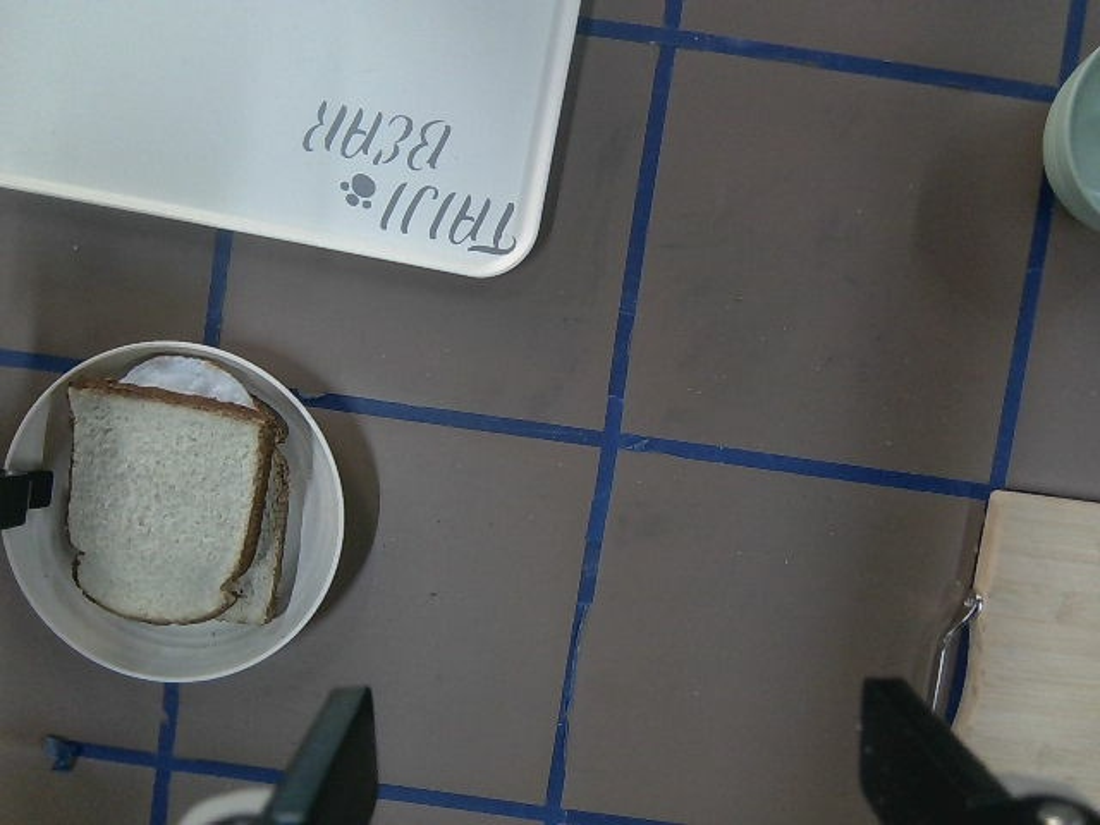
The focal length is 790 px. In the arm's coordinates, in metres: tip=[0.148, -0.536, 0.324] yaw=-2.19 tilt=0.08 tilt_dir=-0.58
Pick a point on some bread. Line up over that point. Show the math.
Bread: at (169, 464)
Spot straight below the gripper: (577, 499)
Offset right in the image ≈ -0.226 m
Offset up in the image ≈ 0.029 m
Image right, in the arm's axes = (cos(yaw), sin(yaw)) = (cos(-2.19), sin(-2.19)) = (-0.580, -0.814)
Image up, in the arm's axes = (-sin(yaw), cos(yaw)) = (0.814, -0.580)
Move = offset right * image right + offset up * image up = -0.226 * (-0.580, -0.814) + 0.029 * (0.814, -0.580) = (0.155, 0.167) m
New position = tip + move = (0.148, -0.536) + (0.155, 0.167) = (0.303, -0.369) m
Length of the move = sqrt(0.155^2 + 0.167^2) = 0.228 m
Lined up to begin with (within 0.02 m)? 0.228 >= 0.02, so no
